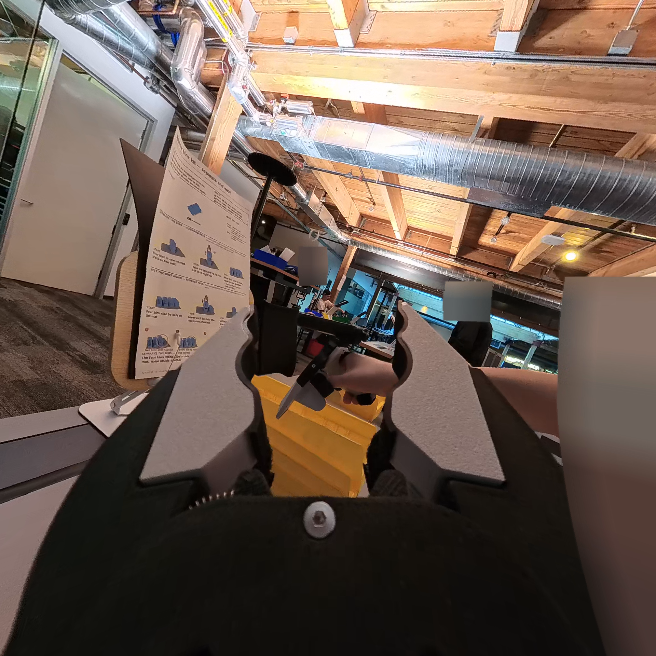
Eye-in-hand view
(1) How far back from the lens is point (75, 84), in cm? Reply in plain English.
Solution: In camera coordinates, point (75, 84) has a depth of 283.5 cm.
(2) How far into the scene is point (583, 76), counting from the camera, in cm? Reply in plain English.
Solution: Along the camera's viewing axis, point (583, 76) is 177.2 cm out.
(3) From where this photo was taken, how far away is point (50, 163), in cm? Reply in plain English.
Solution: The depth of point (50, 163) is 292.8 cm.
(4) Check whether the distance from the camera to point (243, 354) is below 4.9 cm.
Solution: No.
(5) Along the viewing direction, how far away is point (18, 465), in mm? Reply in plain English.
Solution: In camera coordinates, point (18, 465) has a depth of 387 mm.
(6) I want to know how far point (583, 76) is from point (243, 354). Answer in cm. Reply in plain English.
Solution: The direct distance between point (583, 76) and point (243, 354) works out to 287.5 cm.
